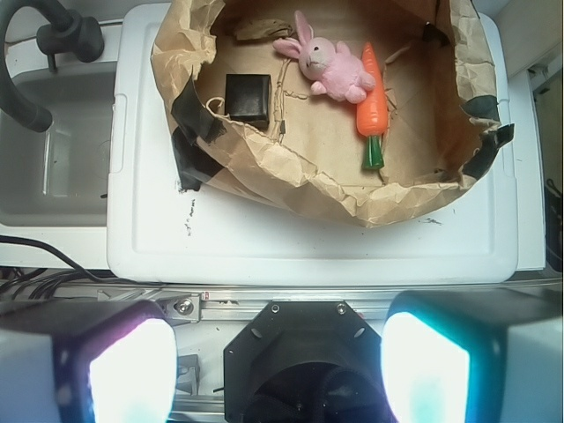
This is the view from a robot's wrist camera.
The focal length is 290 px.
> How far does the point at x=185, y=279 lie from the point of view of this shot (inches)? Tell me briefly.
10.8 in or so.
> Tell me how far into the scene the point at x=390, y=256 sits, measured from the camera. (Unit: inches) Tell me briefly.
Roughly 10.6 in from the viewpoint.
> What's the depth of the point at x=509, y=131 in this frame (inches)? Tell me briefly.
It's about 7.2 in away.
> what is distance between the point at x=179, y=115 and the point at x=185, y=279
(Unit: inches) Tell me briefly.
My estimate is 6.2 in.
> In terms of distance from the camera, does the point at x=286, y=63 exceed the point at x=179, y=115? Reply YES or NO.
YES.
> Give me the direct distance from the point at x=286, y=63 to the point at x=531, y=189. (Unit: inches) Tell me briefly.
About 10.9 in, straight-line.
> Say the depth of the point at x=531, y=189. (Unit: inches) Tell me briefly.
The depth is 10.6 in.
